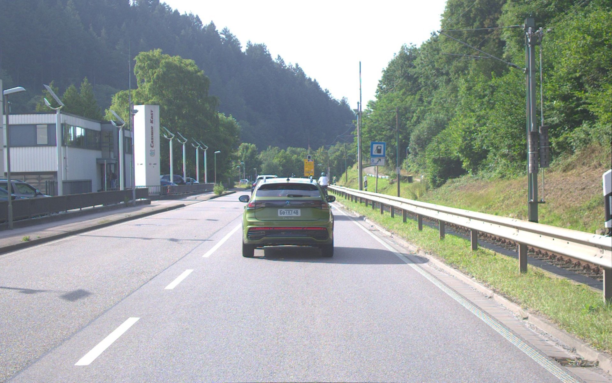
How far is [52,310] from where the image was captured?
40.0ft

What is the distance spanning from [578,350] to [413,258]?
410 inches

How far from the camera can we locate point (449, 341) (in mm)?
10145

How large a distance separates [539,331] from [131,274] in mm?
7577

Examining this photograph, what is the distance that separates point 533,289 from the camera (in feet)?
42.6

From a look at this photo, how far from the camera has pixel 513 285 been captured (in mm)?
13784

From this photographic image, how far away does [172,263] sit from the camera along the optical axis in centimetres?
1868

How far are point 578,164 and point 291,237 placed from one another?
1517 inches

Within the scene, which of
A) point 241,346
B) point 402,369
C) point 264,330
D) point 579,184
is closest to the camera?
point 402,369

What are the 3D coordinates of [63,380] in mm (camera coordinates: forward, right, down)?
(8076, -1776, 1415)

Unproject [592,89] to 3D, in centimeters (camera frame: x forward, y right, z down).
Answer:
(5727, 1513, -511)

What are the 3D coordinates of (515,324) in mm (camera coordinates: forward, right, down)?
(11311, 2187, 1401)

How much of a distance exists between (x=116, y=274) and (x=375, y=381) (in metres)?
9.01

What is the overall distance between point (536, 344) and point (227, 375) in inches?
121

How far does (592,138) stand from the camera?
54788 mm

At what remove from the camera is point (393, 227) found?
30322 millimetres

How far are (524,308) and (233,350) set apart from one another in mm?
3913

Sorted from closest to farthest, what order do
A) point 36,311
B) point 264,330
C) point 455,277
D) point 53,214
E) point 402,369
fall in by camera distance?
point 402,369, point 264,330, point 36,311, point 455,277, point 53,214

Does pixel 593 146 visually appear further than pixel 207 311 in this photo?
Yes

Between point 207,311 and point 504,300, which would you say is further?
point 504,300

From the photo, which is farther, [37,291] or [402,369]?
[37,291]

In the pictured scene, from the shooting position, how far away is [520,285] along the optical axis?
13.5 m

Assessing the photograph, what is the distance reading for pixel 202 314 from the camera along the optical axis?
1195cm
